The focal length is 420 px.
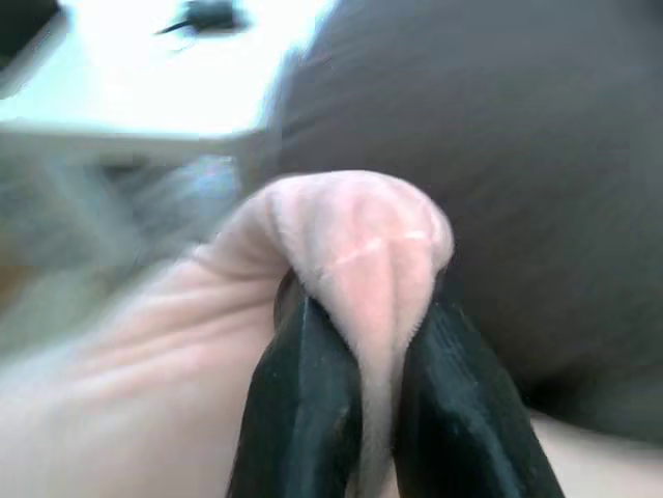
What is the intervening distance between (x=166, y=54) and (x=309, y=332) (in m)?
0.658

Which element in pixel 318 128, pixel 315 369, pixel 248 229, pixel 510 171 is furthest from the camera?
pixel 318 128

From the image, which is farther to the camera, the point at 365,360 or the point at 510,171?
the point at 510,171

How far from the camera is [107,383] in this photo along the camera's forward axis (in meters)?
0.119

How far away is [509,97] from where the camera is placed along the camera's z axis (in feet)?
0.557

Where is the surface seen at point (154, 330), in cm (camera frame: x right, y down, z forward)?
(-5.2, 2.4, 12.1)

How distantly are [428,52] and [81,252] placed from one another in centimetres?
91.5

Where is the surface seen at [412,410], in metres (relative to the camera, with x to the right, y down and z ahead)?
(0.011, 0.024, 0.061)

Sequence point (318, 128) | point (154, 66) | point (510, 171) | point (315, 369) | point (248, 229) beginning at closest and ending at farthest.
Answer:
1. point (315, 369)
2. point (248, 229)
3. point (510, 171)
4. point (318, 128)
5. point (154, 66)

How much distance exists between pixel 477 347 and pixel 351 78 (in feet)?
0.561

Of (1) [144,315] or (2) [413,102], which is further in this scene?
(2) [413,102]

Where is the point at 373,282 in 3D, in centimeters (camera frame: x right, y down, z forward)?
(0.6, 0.6, 6.6)

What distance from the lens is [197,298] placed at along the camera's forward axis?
12.1 centimetres

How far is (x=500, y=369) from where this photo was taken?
0.201 feet

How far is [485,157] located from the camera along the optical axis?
168mm

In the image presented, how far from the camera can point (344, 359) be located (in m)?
0.060

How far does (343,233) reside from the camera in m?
0.071

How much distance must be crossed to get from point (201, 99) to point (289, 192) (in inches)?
19.89

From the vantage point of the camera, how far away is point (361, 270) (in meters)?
0.067

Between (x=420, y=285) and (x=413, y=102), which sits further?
(x=413, y=102)

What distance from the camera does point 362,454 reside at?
0.207 ft

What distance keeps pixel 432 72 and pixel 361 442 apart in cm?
16.5
